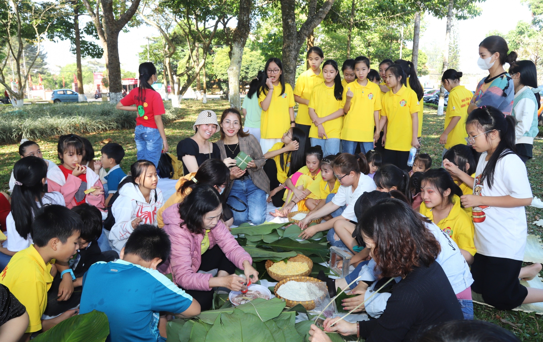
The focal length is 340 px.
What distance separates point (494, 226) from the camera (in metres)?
2.23

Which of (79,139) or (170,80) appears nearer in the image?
(79,139)

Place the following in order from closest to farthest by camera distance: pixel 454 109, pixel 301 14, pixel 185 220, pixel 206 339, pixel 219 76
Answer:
pixel 206 339
pixel 185 220
pixel 454 109
pixel 301 14
pixel 219 76

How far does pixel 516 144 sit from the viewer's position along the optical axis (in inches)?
128

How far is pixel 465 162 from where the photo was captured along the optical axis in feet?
9.59

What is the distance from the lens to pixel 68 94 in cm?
2497

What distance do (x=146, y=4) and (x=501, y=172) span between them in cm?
1988

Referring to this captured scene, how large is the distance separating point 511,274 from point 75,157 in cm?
359

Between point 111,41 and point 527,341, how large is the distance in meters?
10.4

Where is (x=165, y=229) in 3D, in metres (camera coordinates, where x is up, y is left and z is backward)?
(-0.38, 0.69, -2.21)

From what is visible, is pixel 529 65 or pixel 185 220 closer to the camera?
pixel 185 220

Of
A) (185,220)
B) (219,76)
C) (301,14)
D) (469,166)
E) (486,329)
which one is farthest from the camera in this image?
(219,76)

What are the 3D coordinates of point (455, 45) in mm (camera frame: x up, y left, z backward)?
(18365, -26835, -49500)

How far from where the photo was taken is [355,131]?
421 cm

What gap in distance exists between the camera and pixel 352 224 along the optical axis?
110 inches

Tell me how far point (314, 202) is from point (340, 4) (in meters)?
10.2

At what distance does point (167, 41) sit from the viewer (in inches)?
697

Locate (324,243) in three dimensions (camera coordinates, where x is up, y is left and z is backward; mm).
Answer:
(-669, -486, -3123)

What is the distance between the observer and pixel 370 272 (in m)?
2.19

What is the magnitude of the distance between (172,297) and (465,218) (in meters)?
2.05

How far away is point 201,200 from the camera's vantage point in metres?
2.04

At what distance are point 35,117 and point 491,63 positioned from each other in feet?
33.8

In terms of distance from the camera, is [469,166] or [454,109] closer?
[469,166]
